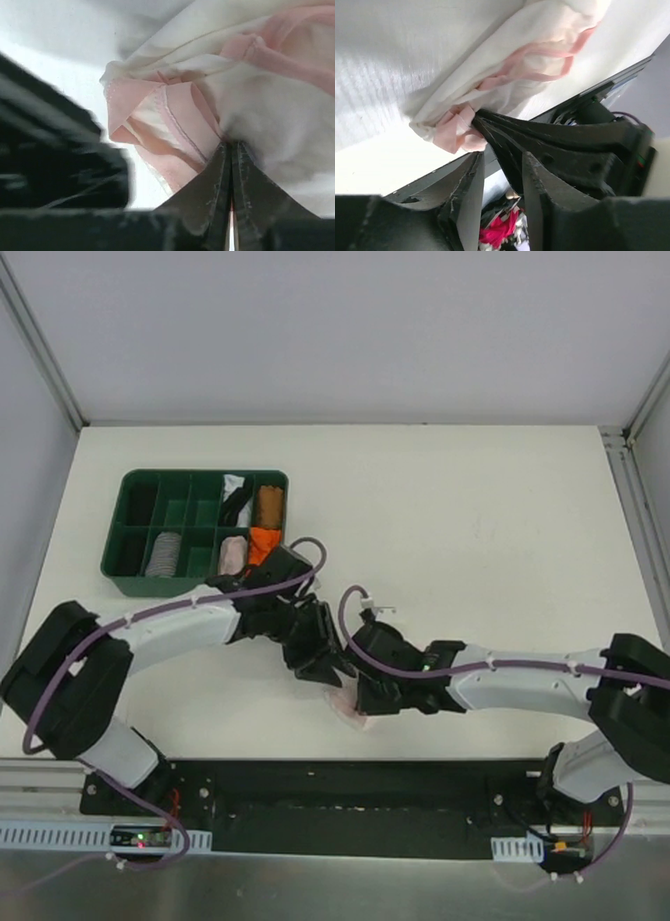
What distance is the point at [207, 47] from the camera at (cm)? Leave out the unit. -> 12.8
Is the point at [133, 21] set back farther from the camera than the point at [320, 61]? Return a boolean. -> true
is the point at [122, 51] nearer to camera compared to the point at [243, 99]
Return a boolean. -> false
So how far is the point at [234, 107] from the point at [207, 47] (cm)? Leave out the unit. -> 2.4
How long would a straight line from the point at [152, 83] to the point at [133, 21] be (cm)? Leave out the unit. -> 3.1
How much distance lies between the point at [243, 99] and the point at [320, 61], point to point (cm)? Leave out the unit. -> 3.0
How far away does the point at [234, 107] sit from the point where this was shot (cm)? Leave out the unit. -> 13.0
